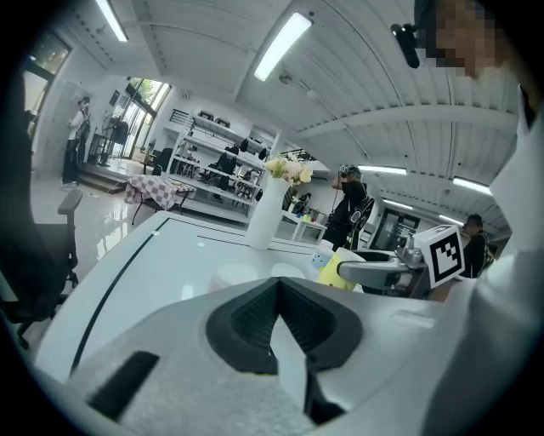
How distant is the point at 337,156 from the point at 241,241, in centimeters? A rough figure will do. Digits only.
440
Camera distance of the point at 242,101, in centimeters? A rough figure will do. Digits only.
246
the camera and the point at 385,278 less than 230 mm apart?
yes
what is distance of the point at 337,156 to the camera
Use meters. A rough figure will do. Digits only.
3.74
